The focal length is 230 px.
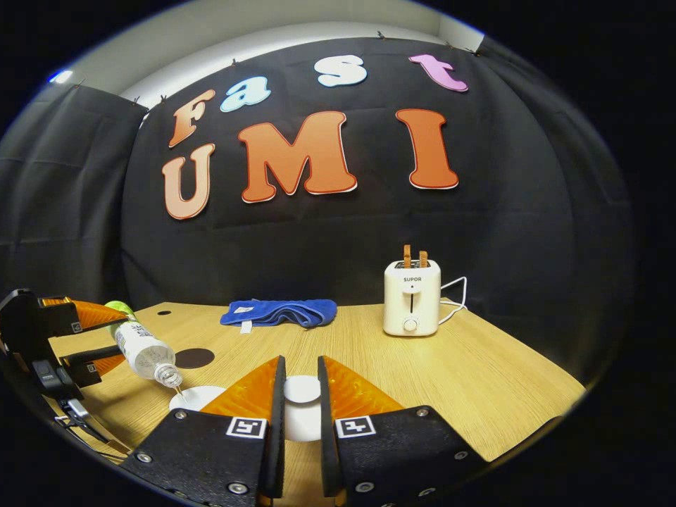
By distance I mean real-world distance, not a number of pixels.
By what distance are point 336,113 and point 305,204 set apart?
12.99 inches

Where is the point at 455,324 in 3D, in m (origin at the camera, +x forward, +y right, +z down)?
(0.424, 0.266, 0.169)

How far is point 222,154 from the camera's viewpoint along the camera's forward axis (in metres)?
0.582

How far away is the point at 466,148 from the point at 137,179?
1.243 meters

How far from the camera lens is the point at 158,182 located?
62.4cm

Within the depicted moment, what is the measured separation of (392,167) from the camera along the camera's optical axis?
21.24 inches

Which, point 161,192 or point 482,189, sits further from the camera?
point 161,192

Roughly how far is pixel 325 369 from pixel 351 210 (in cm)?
49.8

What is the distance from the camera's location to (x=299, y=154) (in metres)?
0.565

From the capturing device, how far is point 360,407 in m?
0.084

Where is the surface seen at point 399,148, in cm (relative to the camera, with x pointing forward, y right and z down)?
(52.6, 17.6, -31.5)

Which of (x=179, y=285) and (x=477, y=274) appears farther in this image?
(x=179, y=285)

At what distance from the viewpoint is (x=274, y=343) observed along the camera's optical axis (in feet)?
1.411

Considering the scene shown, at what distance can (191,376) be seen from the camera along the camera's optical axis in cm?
27.5

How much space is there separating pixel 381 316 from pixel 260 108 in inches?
31.22

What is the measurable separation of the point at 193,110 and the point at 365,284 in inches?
38.48

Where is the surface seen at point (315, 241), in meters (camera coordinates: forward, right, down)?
(0.603, -0.059, -0.038)

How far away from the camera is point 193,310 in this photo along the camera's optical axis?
24.64 inches

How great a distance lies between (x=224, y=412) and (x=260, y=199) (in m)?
0.613

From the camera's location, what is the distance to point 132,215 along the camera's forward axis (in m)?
0.656
